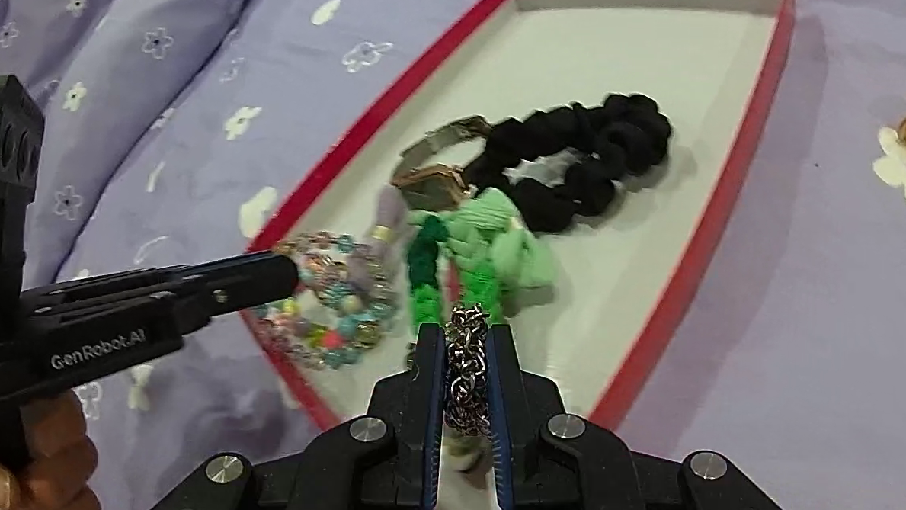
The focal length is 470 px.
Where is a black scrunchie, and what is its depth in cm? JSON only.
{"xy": [621, 138], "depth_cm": 17.4}
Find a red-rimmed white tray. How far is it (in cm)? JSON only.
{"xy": [697, 38], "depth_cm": 21.8}
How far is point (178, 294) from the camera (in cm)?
13.7
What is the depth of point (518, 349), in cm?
16.2
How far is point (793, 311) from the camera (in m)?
0.12
